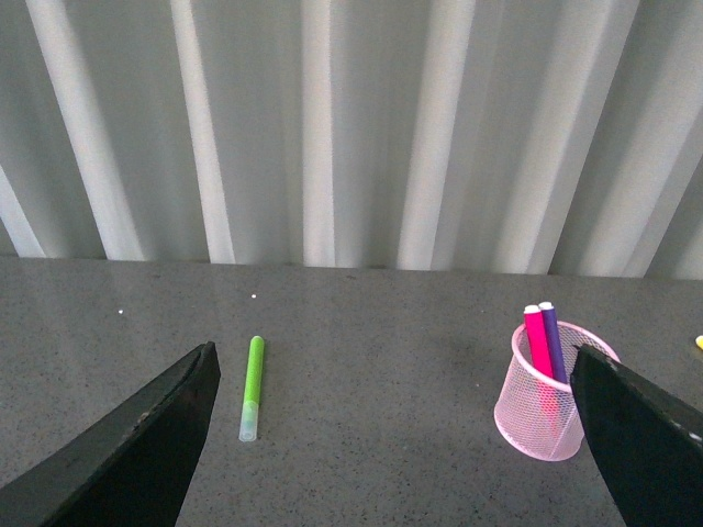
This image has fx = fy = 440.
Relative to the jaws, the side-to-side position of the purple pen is 16.5 cm right.
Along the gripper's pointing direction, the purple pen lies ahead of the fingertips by 23.9 cm.
